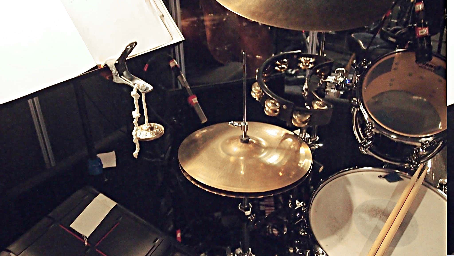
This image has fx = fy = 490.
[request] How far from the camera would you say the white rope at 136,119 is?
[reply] 113.0 cm
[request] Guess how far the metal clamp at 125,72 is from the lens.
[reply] 107.1 cm
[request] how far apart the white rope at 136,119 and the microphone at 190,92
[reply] 39.9 cm
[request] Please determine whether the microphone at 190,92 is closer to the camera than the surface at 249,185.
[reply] no
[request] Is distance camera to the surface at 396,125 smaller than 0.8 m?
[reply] no
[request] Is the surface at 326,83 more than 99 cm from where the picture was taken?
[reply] yes
